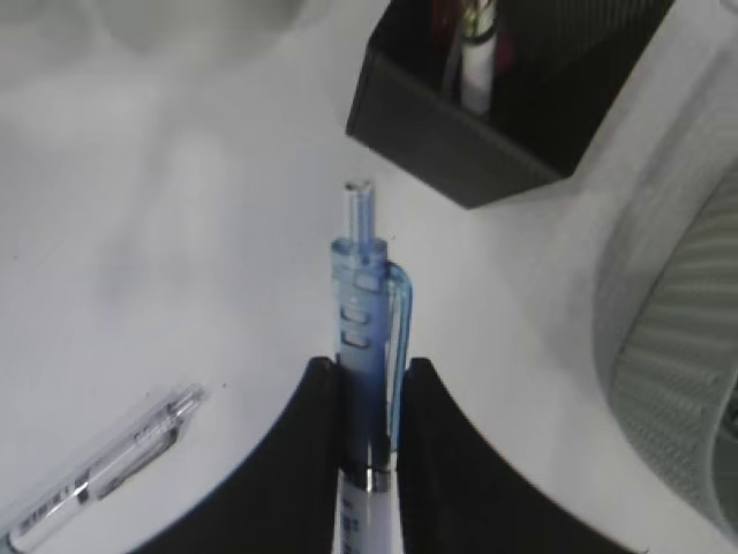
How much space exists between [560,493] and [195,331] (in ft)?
0.624

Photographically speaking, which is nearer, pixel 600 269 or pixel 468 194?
pixel 468 194

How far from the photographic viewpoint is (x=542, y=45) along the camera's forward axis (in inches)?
9.31

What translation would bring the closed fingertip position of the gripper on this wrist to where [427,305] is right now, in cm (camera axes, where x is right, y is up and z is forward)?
(2.8, 0.1, 15.0)

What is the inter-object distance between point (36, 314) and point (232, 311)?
8.6cm

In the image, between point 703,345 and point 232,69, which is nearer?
point 703,345

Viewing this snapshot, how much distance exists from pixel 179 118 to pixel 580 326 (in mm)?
215

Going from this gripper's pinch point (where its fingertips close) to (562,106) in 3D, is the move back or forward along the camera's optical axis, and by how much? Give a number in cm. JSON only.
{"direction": "forward", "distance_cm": 8.6}

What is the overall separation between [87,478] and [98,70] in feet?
0.594

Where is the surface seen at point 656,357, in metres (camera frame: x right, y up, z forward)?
(0.118, -0.042, 0.236)

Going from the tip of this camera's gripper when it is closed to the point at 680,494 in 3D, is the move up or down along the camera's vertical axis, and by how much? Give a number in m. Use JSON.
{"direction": "down", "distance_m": 0.064}

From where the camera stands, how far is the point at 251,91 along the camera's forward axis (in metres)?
0.264

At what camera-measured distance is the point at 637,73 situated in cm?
28.2

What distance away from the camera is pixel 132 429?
256mm

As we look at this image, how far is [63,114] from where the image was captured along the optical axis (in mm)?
257

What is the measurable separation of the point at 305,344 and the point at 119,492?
0.105 m

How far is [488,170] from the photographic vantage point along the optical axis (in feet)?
0.632

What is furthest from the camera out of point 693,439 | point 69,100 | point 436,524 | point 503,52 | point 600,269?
point 600,269

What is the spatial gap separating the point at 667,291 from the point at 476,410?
0.102 m

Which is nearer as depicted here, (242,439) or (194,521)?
(194,521)

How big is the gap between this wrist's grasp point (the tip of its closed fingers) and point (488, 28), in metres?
0.119

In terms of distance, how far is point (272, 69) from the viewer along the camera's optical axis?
0.265 meters

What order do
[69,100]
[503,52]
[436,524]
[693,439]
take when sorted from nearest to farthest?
[436,524]
[693,439]
[503,52]
[69,100]

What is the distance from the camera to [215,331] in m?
0.261

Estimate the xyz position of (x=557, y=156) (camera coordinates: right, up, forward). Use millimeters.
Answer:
(60, 31, 181)

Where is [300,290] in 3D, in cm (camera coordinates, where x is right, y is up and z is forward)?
(-3.3, -1.7, 26.5)

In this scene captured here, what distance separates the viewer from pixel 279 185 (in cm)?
26.5
